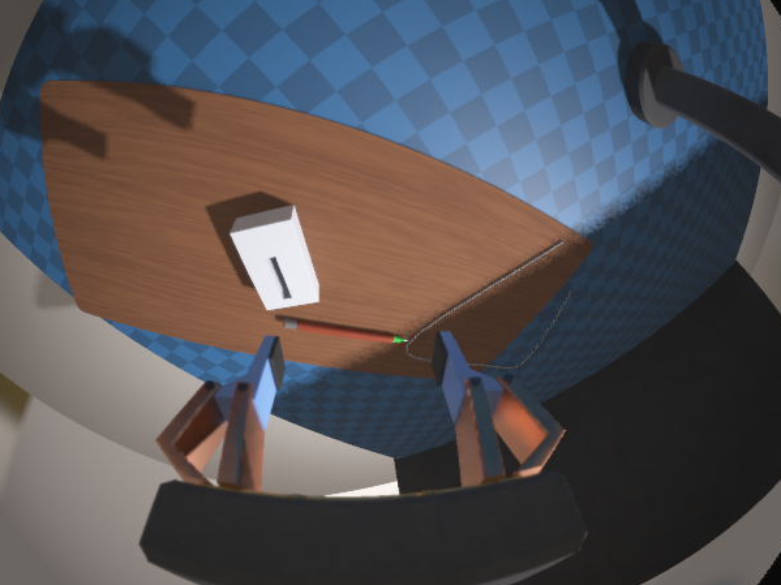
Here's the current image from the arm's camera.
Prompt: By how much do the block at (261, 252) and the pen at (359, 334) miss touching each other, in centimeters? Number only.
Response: 3.6

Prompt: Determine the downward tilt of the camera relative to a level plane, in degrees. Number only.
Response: 45

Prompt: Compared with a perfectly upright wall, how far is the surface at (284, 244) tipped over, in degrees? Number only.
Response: 90

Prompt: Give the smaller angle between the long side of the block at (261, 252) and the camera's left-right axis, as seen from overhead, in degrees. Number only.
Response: 85

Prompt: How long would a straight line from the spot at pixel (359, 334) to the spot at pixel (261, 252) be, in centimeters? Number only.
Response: 15.2

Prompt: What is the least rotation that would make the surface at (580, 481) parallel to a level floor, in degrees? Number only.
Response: 90

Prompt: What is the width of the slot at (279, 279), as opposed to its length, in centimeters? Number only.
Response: 0.9

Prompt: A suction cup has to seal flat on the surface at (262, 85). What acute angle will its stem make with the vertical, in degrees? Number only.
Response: 0

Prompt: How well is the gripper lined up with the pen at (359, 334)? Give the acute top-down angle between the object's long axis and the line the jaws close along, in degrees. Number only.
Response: 19

